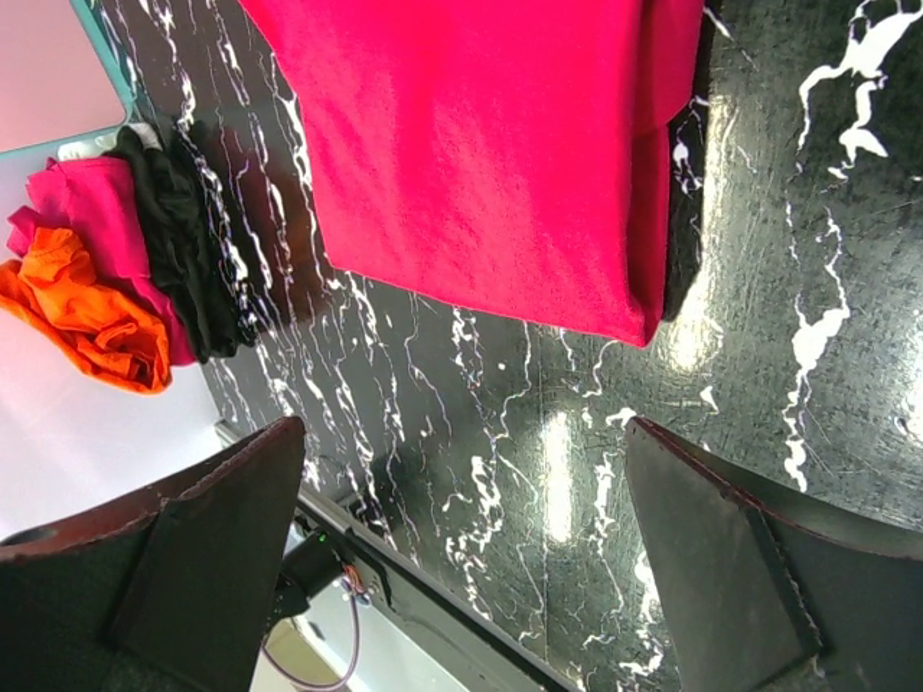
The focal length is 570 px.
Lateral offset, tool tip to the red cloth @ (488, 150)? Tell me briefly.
1.1 centimeters to the right, approximately.

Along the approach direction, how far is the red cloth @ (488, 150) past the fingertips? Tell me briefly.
12.5 centimeters forward.

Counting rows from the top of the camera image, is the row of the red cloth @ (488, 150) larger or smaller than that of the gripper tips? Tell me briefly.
The row number is smaller for the red cloth @ (488, 150).

